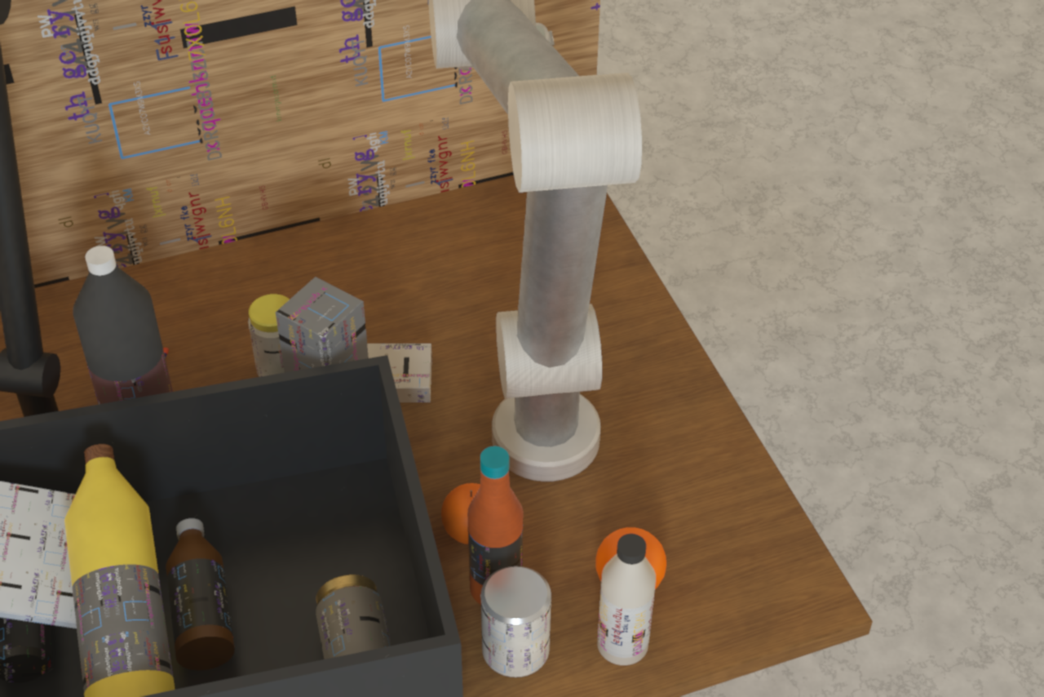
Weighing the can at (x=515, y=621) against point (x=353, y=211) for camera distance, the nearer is the can at (x=515, y=621).
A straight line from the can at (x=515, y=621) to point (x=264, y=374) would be 0.54 meters long.
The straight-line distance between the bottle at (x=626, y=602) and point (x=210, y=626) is 0.45 meters.
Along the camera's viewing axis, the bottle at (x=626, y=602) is 1.65 meters out.
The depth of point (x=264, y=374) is 2.00 meters.
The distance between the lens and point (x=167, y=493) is 1.88 meters.
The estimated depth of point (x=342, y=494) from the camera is 1.89 meters.
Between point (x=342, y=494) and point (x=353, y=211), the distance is 0.51 meters.
